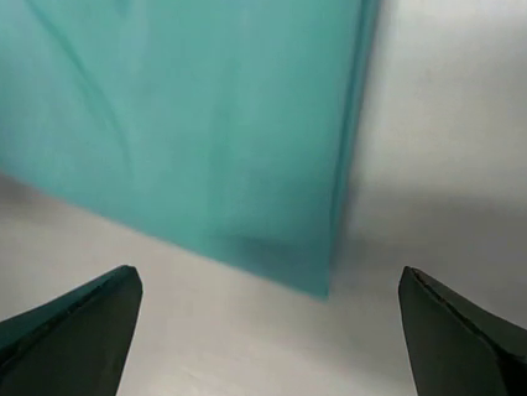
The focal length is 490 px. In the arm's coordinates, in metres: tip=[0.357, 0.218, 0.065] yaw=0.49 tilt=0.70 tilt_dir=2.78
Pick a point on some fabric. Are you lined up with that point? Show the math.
Fabric: at (161, 73)
Going straight down, the gripper lands at: (334, 227)
Gap right in the picture: about -0.081 m
Gap up in the picture: about 0.054 m
Picture right, in the arm's axes = (cos(yaw), sin(yaw)) = (cos(0.49), sin(0.49)) = (0.882, 0.471)
Picture up, in the arm's axes = (-sin(yaw), cos(yaw)) = (-0.471, 0.882)
Move = gap right * picture right + gap up * picture up = -0.081 * (0.882, 0.471) + 0.054 * (-0.471, 0.882) = (-0.097, 0.009) m
New position = tip + move = (0.357, 0.218) + (-0.097, 0.009) = (0.260, 0.227) m
Distance to move = sqrt((-0.097)^2 + 0.009^2) = 0.097 m
Lined up (within 0.02 m)? 0.097 >= 0.02, so no
